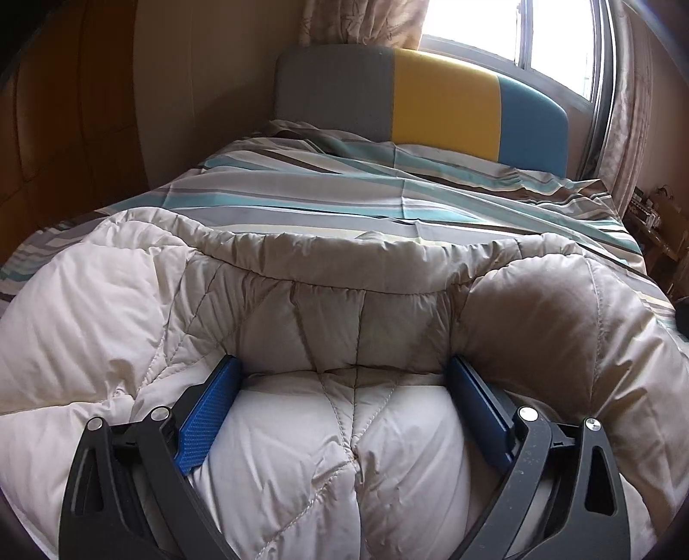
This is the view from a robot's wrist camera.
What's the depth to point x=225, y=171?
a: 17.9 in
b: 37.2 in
a: 17.9 in

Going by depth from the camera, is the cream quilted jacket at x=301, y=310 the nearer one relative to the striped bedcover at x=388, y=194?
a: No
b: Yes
b: Yes

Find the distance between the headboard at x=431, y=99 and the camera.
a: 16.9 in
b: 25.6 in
b: 25.6 in

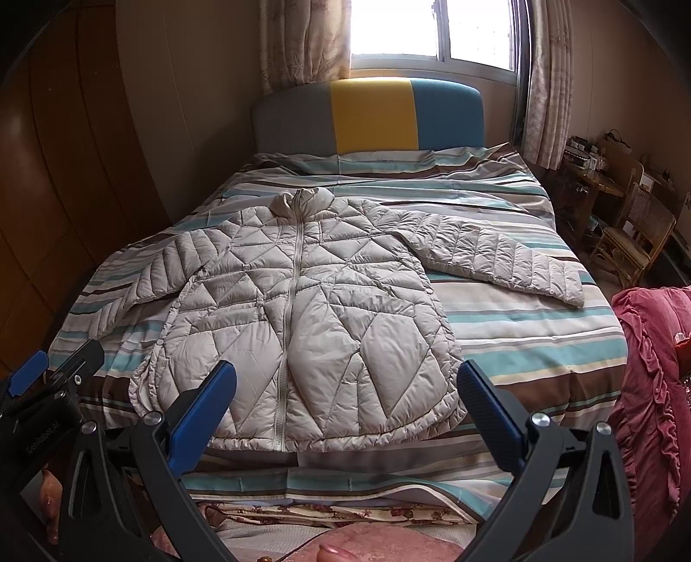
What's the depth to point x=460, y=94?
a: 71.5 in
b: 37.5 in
b: 37.5 in

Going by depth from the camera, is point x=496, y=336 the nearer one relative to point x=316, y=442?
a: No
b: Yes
a: No

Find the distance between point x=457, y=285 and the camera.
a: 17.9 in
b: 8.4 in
a: 17.9 in

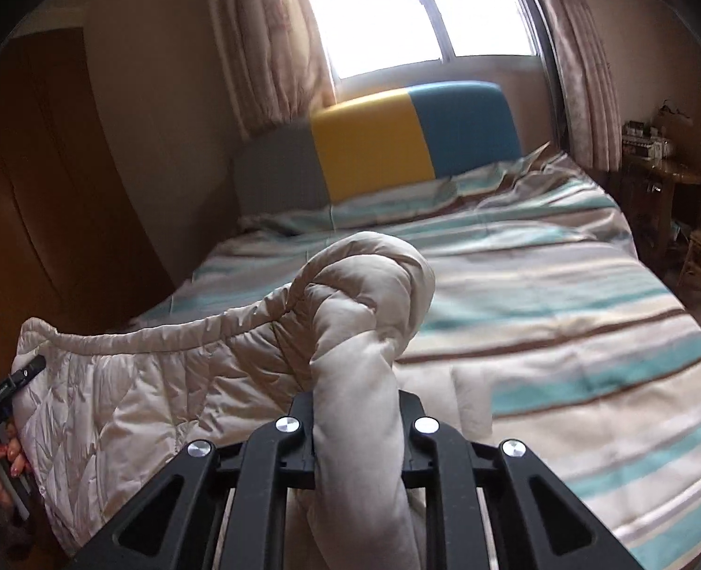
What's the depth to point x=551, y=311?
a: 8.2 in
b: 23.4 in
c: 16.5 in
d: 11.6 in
d: 11.6 in

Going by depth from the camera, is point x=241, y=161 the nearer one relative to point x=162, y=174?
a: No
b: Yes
b: Yes

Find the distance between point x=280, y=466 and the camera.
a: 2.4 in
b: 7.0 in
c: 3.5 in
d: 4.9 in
a: 2.4 in

